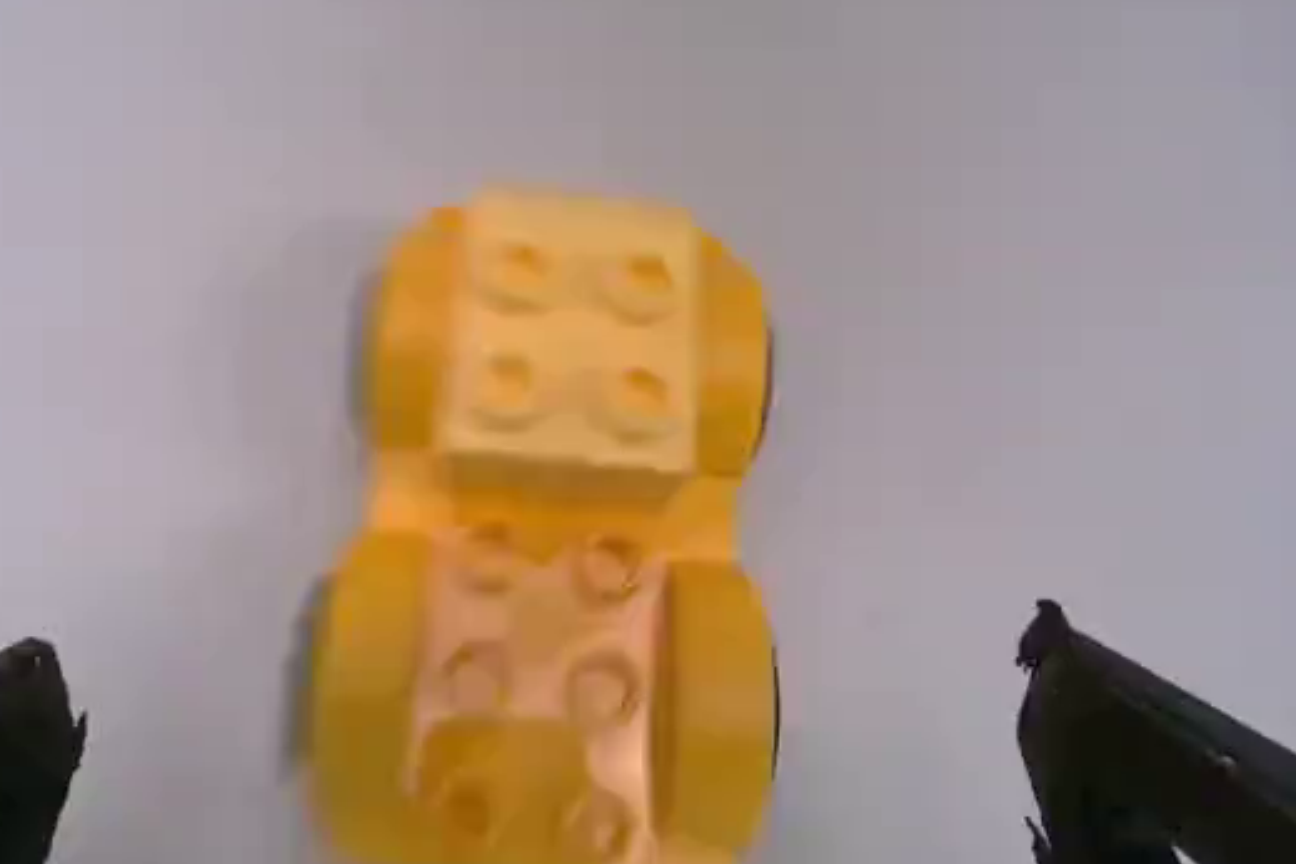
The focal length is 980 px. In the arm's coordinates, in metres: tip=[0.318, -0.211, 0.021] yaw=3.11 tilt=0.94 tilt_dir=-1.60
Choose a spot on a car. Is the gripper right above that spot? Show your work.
Car: at (727, 715)
Where the gripper would land: (547, 724)
Offset right in the picture ≈ 0.023 m
Offset up in the picture ≈ 0.001 m
Picture right, in the arm's axes = (cos(yaw), sin(yaw)) = (cos(3.11), sin(3.11)) = (-1.000, 0.032)
Picture up, in the arm's axes = (-sin(yaw), cos(yaw)) = (-0.032, -1.000)
Move = offset right × picture right + offset up × picture up = 0.023 × (-1.000, 0.032) + 0.001 × (-0.032, -1.000) = (-0.023, 0.000) m
Goal = tip + move = (0.318, -0.211) + (-0.023, 0.000) = (0.295, -0.211) m
Length of the move = √((-0.023)² + 0.000²) = 0.023 m
Lined up (within 0.02 m)? 0.023 ≥ 0.02, so no
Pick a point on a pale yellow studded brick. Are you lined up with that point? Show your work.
Pale yellow studded brick: at (570, 330)
Where the gripper would land: (547, 724)
Offset right in the picture ≈ 0.004 m
Offset up in the picture ≈ 0.047 m
Picture right, in the arm's axes = (cos(yaw), sin(yaw)) = (cos(3.11), sin(3.11)) = (-1.000, 0.032)
Picture up, in the arm's axes = (-sin(yaw), cos(yaw)) = (-0.032, -1.000)
Move = offset right × picture right + offset up × picture up = 0.004 × (-1.000, 0.032) + 0.047 × (-0.032, -1.000) = (-0.006, -0.047) m
Goal = tip + move = (0.318, -0.211) + (-0.006, -0.047) = (0.312, -0.258) m
Length of the move = √((-0.006)² + (-0.047)²) = 0.047 m
Lined up (within 0.02 m)? 0.047 ≥ 0.02, so no
